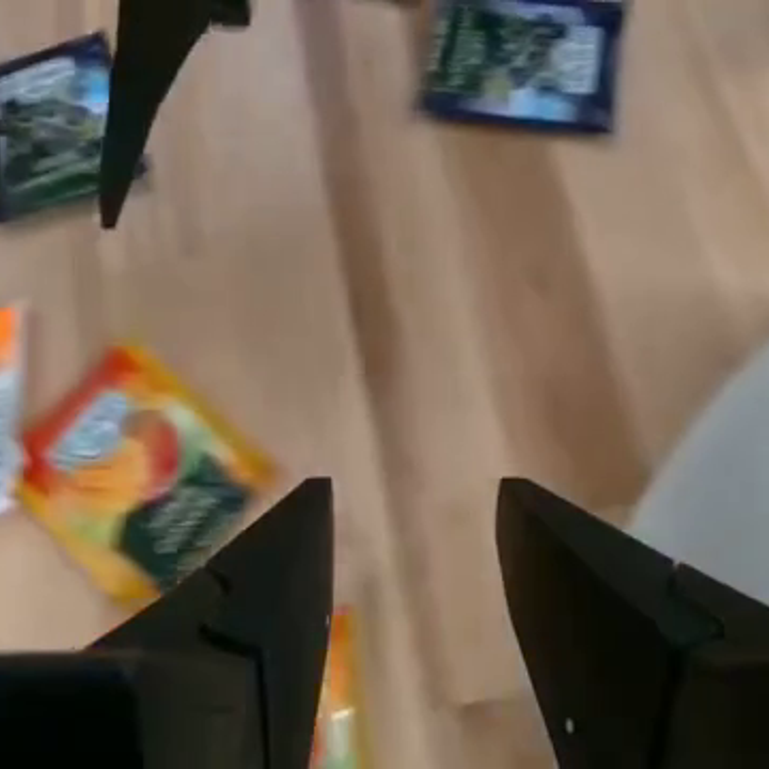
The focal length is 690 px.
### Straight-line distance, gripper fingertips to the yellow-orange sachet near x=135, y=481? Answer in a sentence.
The distance separating the yellow-orange sachet near x=135, y=481 from the fingertips is 15.4 cm.

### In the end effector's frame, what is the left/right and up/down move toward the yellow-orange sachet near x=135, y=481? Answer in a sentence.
To line the gripper up with the yellow-orange sachet near x=135, y=481 in its own frame, it should move 8.7 cm left and 5.7 cm down.

